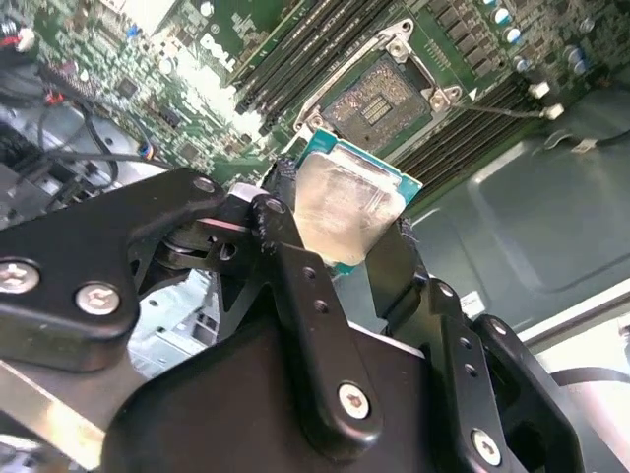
The nearer to the camera, of the point at 552,309 and the point at 506,251, is the point at 552,309.
In the depth comparison of the point at 91,40 and the point at 393,225, the closer one is the point at 393,225.
The point at 127,128 and the point at 231,320 differ in depth, and the closer of them is the point at 231,320.
Straight-line distance, the point at 91,40 to the point at 127,128: 5.9 cm.
